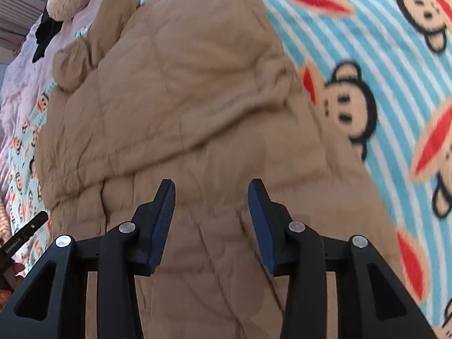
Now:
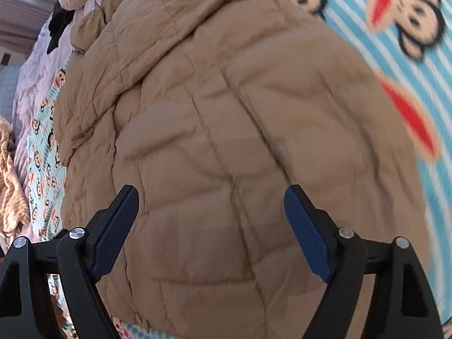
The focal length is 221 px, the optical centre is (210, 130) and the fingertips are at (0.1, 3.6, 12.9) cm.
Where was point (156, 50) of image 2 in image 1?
[154, 151]
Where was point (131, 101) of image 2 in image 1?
[123, 191]
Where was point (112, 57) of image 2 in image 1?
[98, 128]
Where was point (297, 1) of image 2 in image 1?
[339, 116]
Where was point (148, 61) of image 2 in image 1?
[144, 159]
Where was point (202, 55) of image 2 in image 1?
[215, 185]
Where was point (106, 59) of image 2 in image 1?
[91, 127]
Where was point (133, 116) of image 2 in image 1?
[125, 208]
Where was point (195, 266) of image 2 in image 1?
out of view
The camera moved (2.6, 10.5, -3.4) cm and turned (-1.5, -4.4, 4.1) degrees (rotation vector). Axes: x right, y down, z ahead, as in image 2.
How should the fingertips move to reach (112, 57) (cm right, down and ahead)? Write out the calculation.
Same point in image 1: (98, 128)
Lens distortion: too large to triangulate
Depth by eye ≈ 28.2 cm
Right of the camera ≈ -14.0 cm
Down from the camera ≈ -10.5 cm
From the fingertips = (right, down, depth) − fingertips = (-14.0, -10.5, 28.2) − (0.1, 3.6, 12.9) = (-14.1, -14.1, 15.3) cm
Is that point where the fingertips would close? no
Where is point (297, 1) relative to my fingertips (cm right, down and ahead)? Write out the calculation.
Same point in image 1: (339, 116)
Lens distortion: too large to triangulate
Depth by eye ≈ 17.9 cm
Right of the camera ≈ 8.6 cm
Down from the camera ≈ -12.8 cm
From the fingertips = (right, down, depth) − fingertips = (8.6, -12.8, 17.9) − (0.1, 3.6, 12.9) = (8.5, -16.4, 5.0) cm
Is that point where the fingertips would close? no
